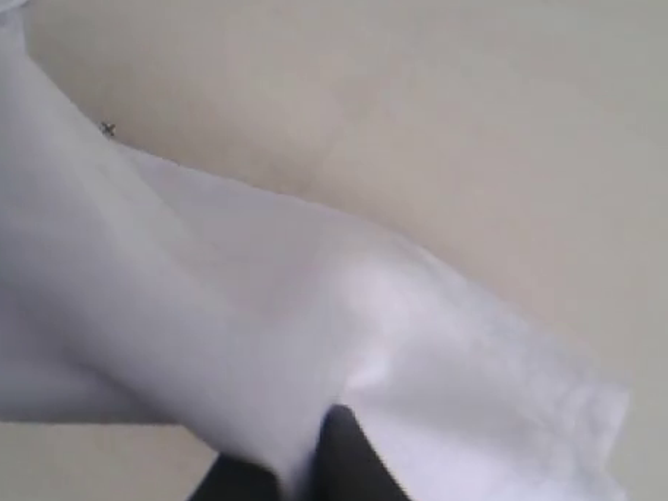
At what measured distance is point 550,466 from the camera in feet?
1.042

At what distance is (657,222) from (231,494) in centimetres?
30.0

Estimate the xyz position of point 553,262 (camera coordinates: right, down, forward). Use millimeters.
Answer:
(101, 6, 342)

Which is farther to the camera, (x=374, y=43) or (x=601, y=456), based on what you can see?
(x=374, y=43)

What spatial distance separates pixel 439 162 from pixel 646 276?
4.21 inches

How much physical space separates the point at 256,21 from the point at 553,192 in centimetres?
17.7

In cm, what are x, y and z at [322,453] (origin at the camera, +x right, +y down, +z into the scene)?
(-0.2, 2.8, 9.8)

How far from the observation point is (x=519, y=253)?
0.345 metres

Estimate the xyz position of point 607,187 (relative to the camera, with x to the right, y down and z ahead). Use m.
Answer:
(0.126, -0.029, 0.343)

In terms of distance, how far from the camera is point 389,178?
36.0 centimetres

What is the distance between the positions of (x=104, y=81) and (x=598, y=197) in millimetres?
263

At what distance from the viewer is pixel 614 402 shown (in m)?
0.327

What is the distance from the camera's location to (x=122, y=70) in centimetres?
39.4

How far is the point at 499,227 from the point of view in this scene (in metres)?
0.348

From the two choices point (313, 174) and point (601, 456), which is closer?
point (601, 456)

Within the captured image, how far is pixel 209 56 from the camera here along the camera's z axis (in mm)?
387

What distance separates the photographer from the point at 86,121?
1.274 feet

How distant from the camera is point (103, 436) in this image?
0.366 m

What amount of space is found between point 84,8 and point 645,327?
33.5 centimetres
